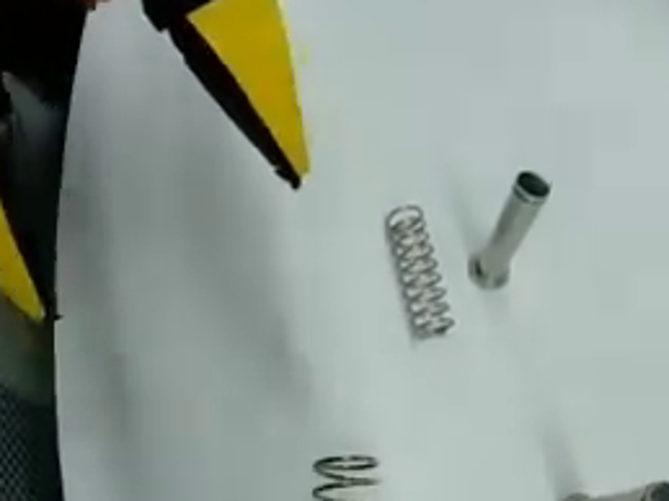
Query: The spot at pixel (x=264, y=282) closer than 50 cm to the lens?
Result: yes
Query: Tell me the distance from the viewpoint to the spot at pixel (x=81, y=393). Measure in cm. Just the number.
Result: 19.2
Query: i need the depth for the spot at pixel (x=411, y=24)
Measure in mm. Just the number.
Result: 309
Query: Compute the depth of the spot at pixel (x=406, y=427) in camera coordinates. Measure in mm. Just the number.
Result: 186
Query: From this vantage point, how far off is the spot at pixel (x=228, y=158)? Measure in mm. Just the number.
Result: 250
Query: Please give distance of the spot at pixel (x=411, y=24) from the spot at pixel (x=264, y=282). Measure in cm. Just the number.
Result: 19.2
